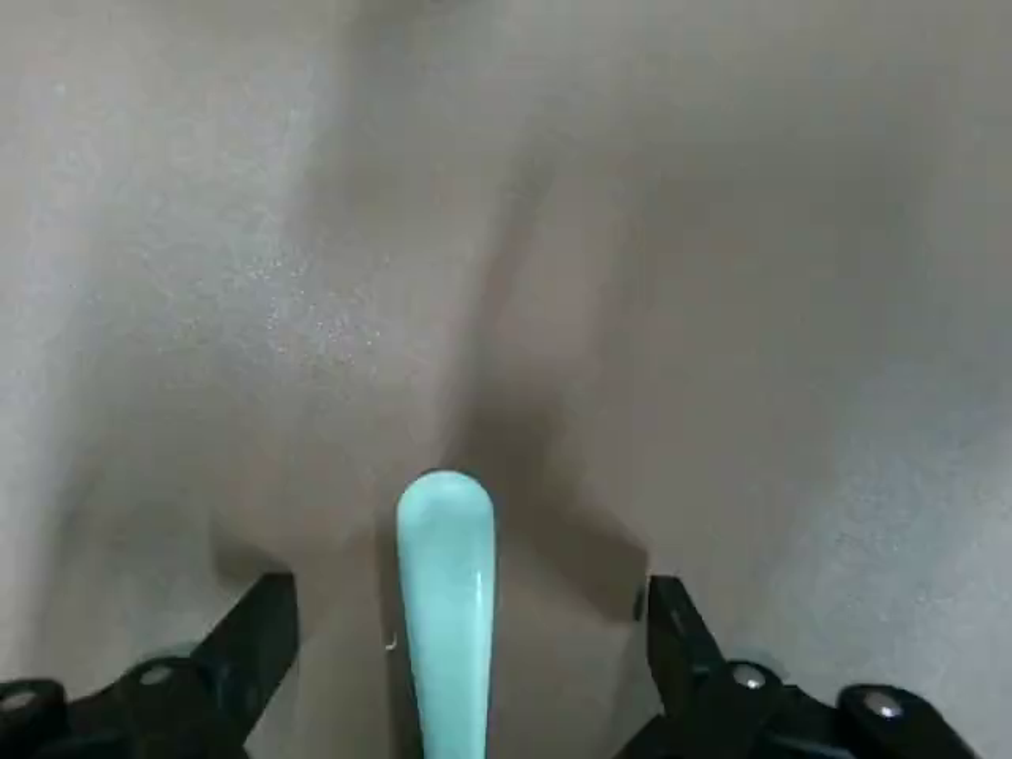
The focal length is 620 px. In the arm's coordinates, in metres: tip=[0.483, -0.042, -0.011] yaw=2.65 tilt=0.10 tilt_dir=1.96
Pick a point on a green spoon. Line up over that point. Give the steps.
Green spoon: at (449, 609)
Going straight down, the gripper lands at: (476, 587)
Error right in the picture ~ -0.006 m
Error up in the picture ~ 0.005 m (measured in the arm's xy plane; from this camera angle, the point appears below the landing spot)
Picture right, in the arm's axes = (cos(yaw), sin(yaw)) = (cos(2.65), sin(2.65)) = (-0.882, 0.472)
Picture up, in the arm's axes = (-sin(yaw), cos(yaw)) = (-0.472, -0.882)
Move = error right * picture right + error up * picture up = -0.006 * (-0.882, 0.472) + 0.005 * (-0.472, -0.882) = (0.003, -0.007) m
New position = tip + move = (0.483, -0.042) + (0.003, -0.007) = (0.486, -0.049) m
Length of the move = sqrt(0.003**2 + (-0.007)**2) = 0.008 m
Already lined up (within 0.02 m)? 0.008 < 0.02, so yes
